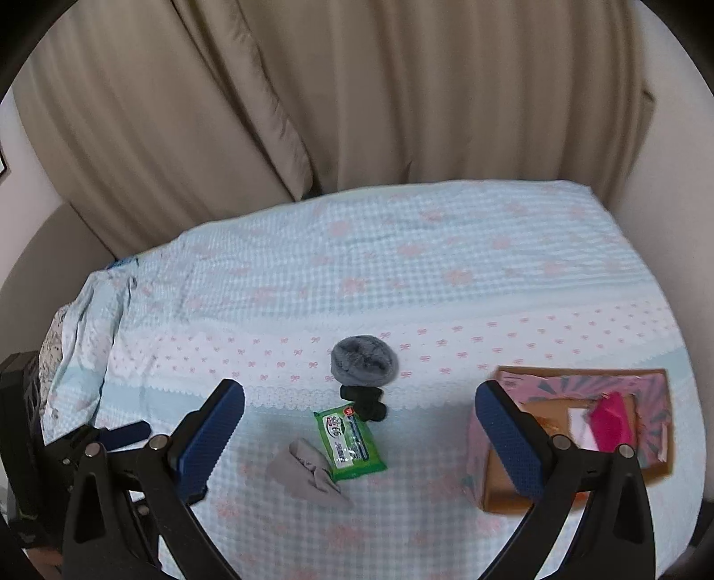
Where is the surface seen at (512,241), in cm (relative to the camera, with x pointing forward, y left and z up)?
(48.6, -32.0, 12.5)

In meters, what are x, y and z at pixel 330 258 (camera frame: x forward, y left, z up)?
(0.558, 0.052, 0.091)

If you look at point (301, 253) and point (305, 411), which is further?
point (301, 253)

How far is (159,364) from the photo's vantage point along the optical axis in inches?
19.23

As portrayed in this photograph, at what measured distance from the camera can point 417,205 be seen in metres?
0.556

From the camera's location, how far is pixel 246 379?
0.437 m

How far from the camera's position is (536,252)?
1.520ft

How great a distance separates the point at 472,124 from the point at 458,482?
79.8 cm

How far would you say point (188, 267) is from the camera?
2.155 feet

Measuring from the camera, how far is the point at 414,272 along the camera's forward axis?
50.1 centimetres

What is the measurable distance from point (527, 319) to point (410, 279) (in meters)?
0.223

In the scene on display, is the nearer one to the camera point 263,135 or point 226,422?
point 226,422

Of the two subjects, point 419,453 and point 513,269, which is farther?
point 513,269

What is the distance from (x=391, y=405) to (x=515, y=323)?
0.797 feet

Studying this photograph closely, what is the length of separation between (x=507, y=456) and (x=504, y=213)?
22.68 inches

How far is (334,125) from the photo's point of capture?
2.029 ft

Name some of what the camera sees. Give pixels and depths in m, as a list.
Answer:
- green wipes pack (350,439): 0.333 m
- grey crumpled cloth (303,468): 0.333 m
- grey fluffy ball (364,362): 0.354 m
- pink cardboard box (580,379): 0.251 m
- black scrunchie (364,401): 0.357 m
- light blue checked cover (446,267): 0.492 m

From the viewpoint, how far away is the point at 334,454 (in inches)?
12.82
